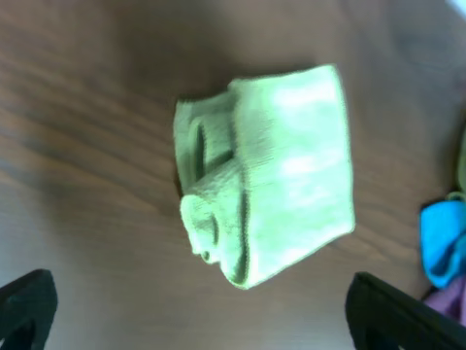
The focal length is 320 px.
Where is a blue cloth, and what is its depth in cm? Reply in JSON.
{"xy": [462, 237], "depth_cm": 40.5}
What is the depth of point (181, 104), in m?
0.226
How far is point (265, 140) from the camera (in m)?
0.212
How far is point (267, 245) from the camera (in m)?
0.210
